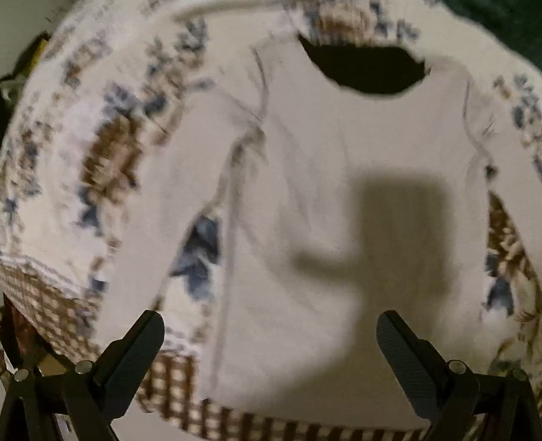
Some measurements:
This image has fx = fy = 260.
Quick one: depth of the surface at 225,74?
The distance between the lens and the surface at 225,74 is 297 millimetres.
Quick one: depth of the surface at 487,299?
The distance between the lens and the surface at 487,299 is 200 millimetres.
Quick one: depth of the surface at 271,54?
The distance between the lens and the surface at 271,54 is 290 millimetres.
Quick one: depth of the surface at 180,345?
The distance between the lens and the surface at 180,345 is 269 millimetres.
Quick one: depth of the surface at 90,145?
The distance between the lens and the surface at 90,145 is 325 millimetres.
Quick one: depth of the surface at 300,402?
The distance between the lens and the surface at 300,402 is 234 millimetres.
What's the length of the vector from the surface at 487,299 to the surface at 271,54?
The surface at 271,54 lies at a distance from the surface at 487,299 of about 392 millimetres.
